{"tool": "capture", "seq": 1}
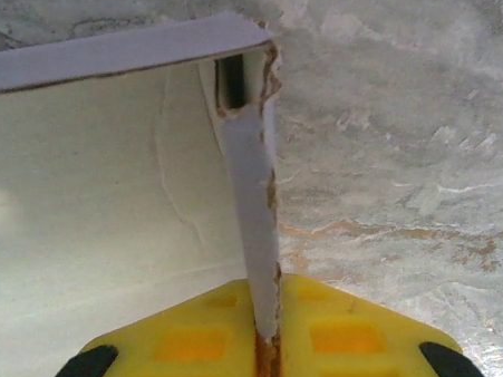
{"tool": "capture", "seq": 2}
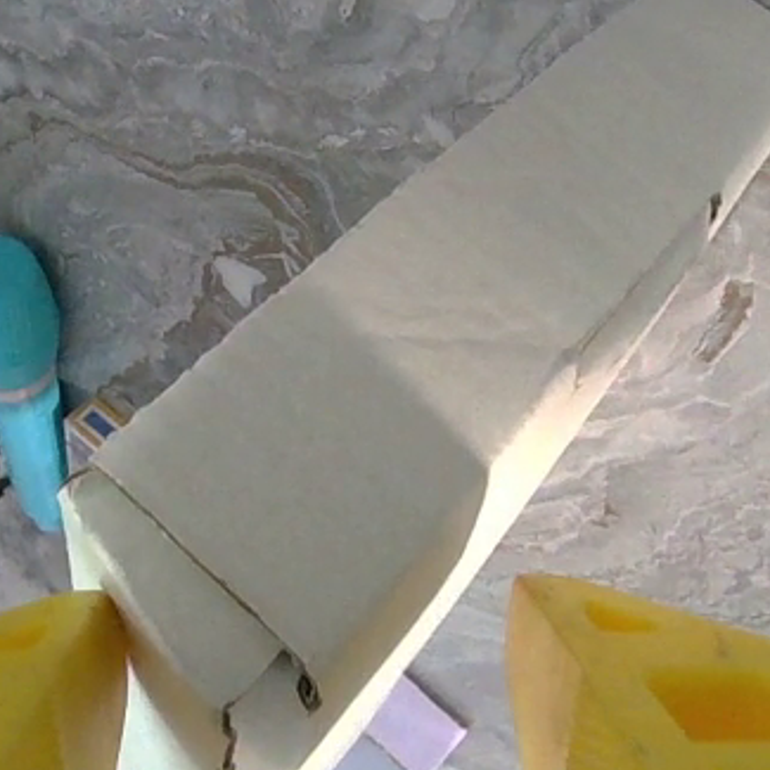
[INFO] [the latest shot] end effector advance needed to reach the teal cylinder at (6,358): 24.3 cm.
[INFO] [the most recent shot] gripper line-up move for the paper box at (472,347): 1.7 cm right / 2.1 cm up.
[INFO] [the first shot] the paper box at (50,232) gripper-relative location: 5.0 cm left / 0.8 cm up / 1.2 cm forward.
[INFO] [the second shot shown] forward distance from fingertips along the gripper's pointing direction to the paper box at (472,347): 2.0 cm.
